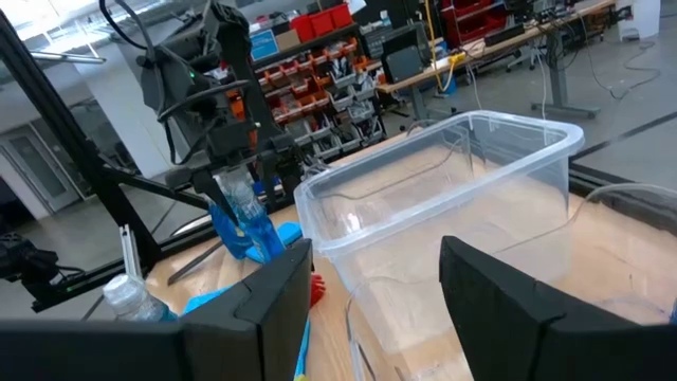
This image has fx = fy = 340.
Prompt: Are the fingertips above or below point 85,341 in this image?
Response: above

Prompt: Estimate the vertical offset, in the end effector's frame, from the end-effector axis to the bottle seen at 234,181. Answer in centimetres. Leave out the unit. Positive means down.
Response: +9.5

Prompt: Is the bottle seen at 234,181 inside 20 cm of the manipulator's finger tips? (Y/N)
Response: N

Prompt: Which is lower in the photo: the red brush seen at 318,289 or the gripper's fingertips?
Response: the red brush seen at 318,289

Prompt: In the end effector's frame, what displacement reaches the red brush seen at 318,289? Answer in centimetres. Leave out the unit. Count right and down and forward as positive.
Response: -3.9, +22.0, +27.8

